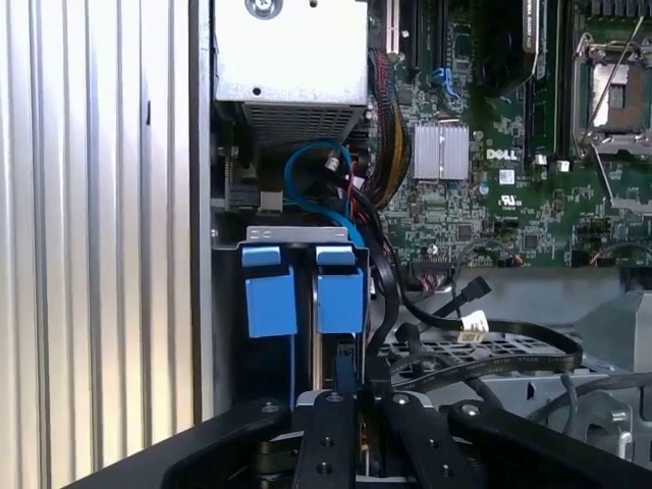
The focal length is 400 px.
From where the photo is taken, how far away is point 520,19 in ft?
0.820

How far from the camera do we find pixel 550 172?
0.325m

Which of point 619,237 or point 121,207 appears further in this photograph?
point 619,237

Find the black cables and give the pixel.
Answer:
(493, 366)

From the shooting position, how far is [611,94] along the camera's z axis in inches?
12.97

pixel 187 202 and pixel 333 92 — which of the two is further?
pixel 187 202

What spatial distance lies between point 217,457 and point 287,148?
0.190 metres

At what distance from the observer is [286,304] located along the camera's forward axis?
177mm

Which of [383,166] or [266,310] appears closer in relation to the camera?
[266,310]

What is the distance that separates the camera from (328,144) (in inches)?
8.87

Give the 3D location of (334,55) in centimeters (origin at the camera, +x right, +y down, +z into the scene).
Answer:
(0.3, -7.9, 16.4)

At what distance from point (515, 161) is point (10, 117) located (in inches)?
15.64

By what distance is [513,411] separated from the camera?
9.93 inches

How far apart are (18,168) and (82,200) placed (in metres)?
0.051

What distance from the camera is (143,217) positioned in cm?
31.9

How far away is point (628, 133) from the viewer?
1.087 feet

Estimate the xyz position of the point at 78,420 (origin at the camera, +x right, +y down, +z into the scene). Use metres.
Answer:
(-0.199, 0.138, 0.320)

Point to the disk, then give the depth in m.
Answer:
(340,294), 0.179 m

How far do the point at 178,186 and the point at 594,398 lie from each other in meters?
0.311
